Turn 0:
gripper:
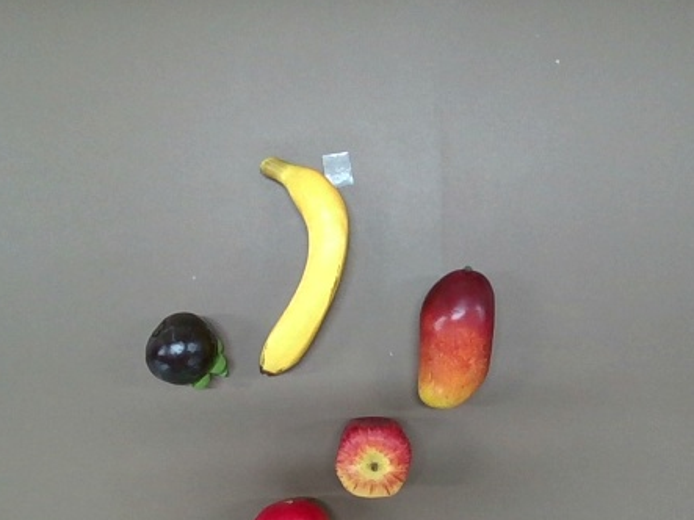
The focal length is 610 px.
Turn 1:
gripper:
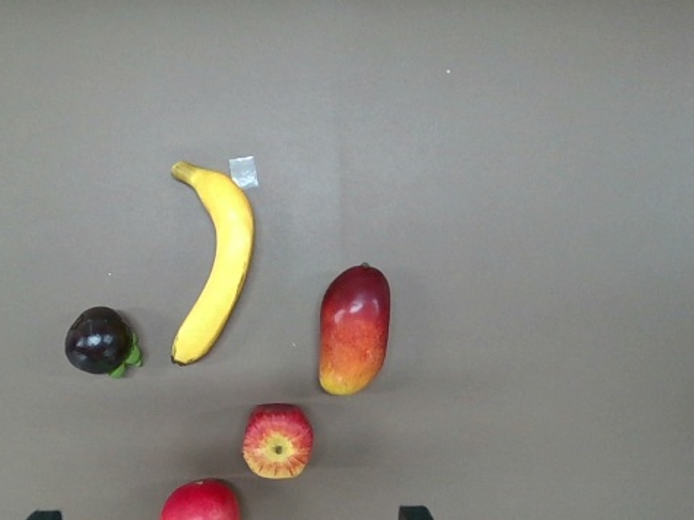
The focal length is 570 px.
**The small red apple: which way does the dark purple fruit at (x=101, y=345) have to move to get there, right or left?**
Right.

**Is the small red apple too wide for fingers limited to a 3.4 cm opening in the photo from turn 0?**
Yep.

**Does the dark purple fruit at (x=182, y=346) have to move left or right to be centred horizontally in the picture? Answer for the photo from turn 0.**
Right.

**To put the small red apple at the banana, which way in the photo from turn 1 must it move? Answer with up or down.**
Up.

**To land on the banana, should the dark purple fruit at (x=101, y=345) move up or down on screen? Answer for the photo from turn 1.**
Up.

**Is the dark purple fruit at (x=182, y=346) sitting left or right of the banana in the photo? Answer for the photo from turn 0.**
Left.

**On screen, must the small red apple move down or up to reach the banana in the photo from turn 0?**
Up.

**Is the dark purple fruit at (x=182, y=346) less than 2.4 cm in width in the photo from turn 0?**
Nope.

